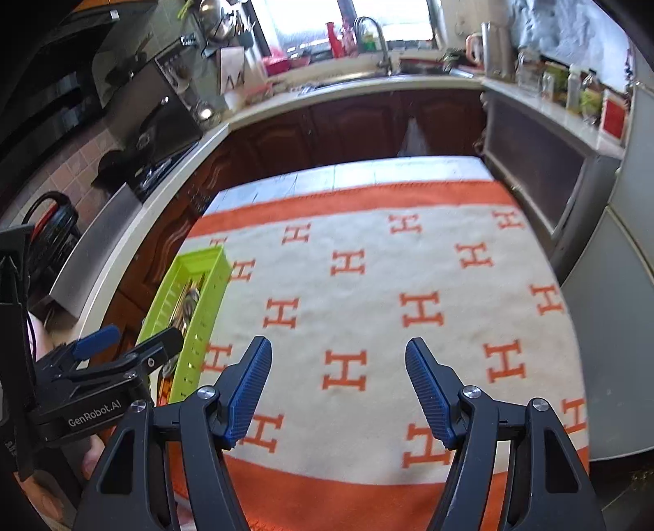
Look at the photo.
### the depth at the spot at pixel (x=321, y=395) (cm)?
24

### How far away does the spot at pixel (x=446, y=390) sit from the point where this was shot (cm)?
7

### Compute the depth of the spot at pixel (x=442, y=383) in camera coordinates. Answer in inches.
3

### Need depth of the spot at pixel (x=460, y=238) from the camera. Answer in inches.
13

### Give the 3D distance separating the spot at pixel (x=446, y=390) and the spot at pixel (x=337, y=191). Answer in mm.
438

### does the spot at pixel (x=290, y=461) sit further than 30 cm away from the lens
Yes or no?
no

